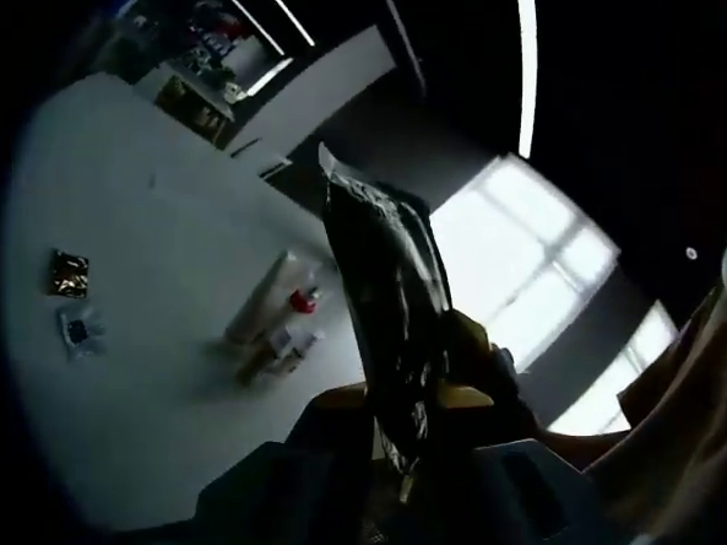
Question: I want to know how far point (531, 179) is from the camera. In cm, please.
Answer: 223.0 cm

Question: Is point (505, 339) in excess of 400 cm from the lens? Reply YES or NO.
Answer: NO

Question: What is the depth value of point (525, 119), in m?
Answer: 1.628 m

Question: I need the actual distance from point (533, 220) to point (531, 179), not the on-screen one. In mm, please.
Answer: 490 mm

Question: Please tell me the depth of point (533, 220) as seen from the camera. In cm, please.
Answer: 215.8 cm

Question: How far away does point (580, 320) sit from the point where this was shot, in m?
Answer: 1.775 m

